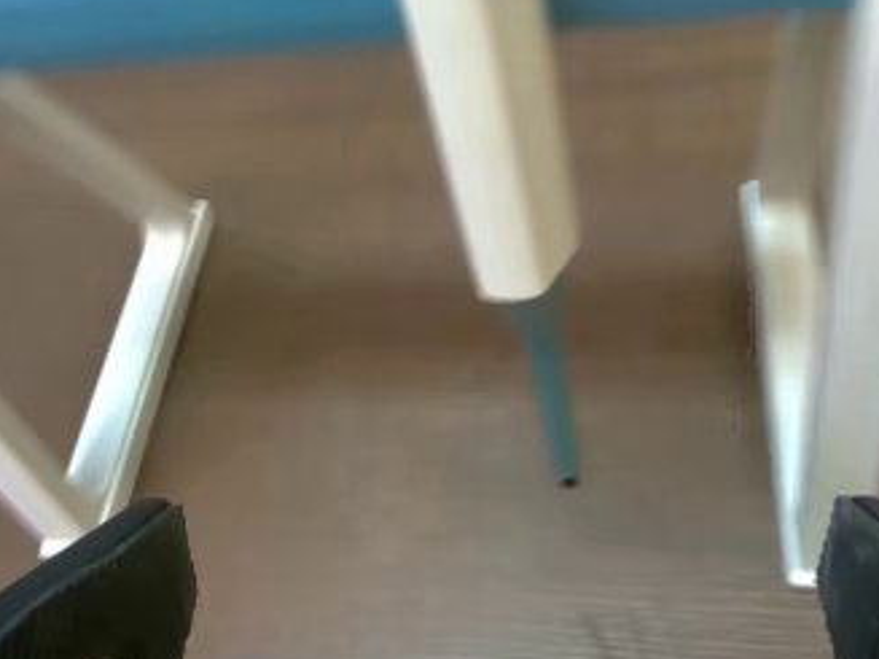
In the eye-in-hand camera, the up/down gap between the gripper's aim and the white pipette at pixel (471, 20) is 0.034 meters up.
The lateral move that lines the hand up with the white pipette at pixel (471, 20) is 0.008 meters left.
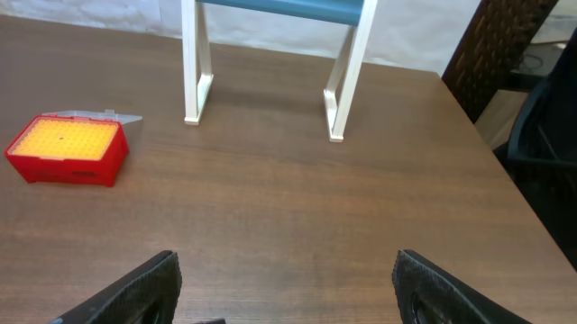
The lateral move that lines the hand up with the tip box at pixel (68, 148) is 0.314 meters left.
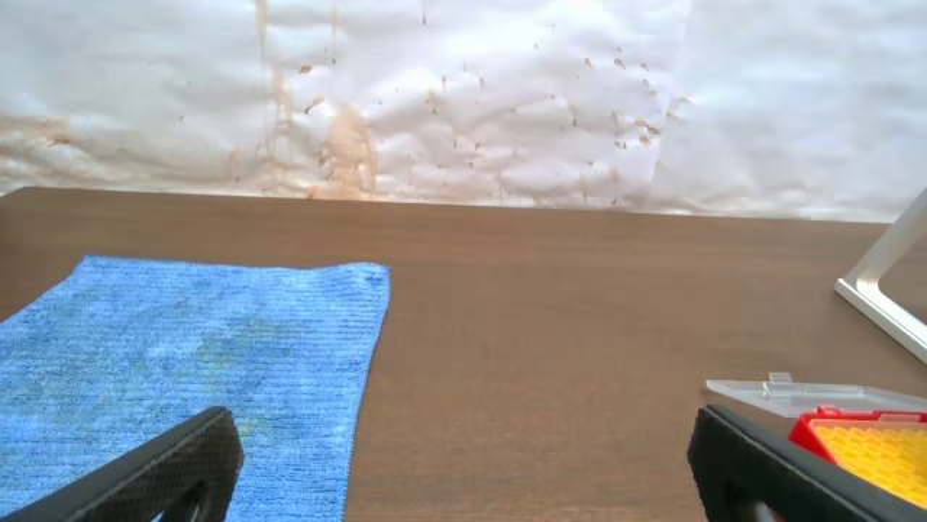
The lateral move that lines the hand up with the tip box at pixel (869, 444) is 0.227 meters right.
